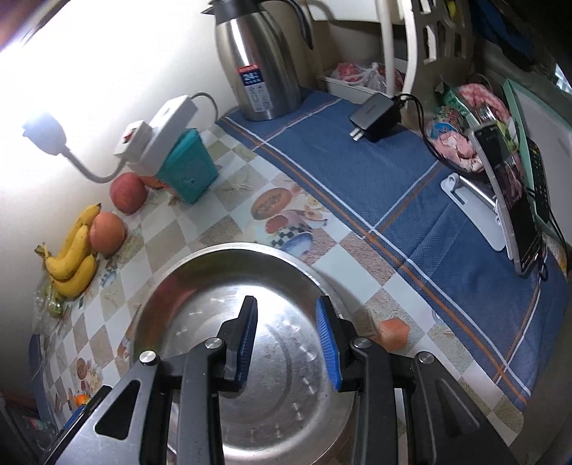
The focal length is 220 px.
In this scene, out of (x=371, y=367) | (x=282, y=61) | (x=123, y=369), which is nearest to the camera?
(x=371, y=367)

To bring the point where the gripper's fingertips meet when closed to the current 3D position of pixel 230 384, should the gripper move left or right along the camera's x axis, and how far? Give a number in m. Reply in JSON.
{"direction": "left", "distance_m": 0.020}

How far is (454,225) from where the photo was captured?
191mm

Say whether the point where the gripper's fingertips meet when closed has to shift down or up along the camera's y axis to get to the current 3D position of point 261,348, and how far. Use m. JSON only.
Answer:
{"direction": "down", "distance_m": 0.059}

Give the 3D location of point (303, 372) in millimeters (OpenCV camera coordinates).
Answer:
(16, 110, 169)

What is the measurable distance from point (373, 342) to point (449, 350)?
14.5 centimetres

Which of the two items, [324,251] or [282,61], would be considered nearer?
[324,251]

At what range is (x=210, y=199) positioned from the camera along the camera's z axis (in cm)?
29.5

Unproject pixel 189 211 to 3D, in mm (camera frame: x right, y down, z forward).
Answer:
(-138, -50, 294)

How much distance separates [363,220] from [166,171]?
0.794ft

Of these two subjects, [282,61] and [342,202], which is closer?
[342,202]

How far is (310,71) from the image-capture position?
409 mm

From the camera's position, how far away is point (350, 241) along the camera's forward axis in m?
0.213

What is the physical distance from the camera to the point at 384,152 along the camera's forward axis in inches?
10.24

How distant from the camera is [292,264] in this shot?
0.601 ft

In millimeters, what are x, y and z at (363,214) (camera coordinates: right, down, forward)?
(85, -34, 225)

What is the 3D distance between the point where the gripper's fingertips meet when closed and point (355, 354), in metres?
0.063

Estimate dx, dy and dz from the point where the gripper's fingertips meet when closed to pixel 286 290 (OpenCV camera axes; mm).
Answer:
(0, 5, 71)

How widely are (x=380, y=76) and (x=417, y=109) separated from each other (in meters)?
0.160

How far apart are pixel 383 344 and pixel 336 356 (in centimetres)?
12.2

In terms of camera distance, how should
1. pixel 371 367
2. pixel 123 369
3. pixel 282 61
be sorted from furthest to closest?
1. pixel 282 61
2. pixel 123 369
3. pixel 371 367

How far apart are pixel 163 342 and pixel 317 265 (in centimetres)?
19.4

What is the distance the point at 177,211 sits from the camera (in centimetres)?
30.3

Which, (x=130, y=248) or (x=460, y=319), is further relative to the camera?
(x=130, y=248)

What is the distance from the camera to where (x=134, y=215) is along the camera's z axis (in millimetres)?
338

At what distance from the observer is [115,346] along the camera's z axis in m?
0.223

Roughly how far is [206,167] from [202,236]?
0.105 m
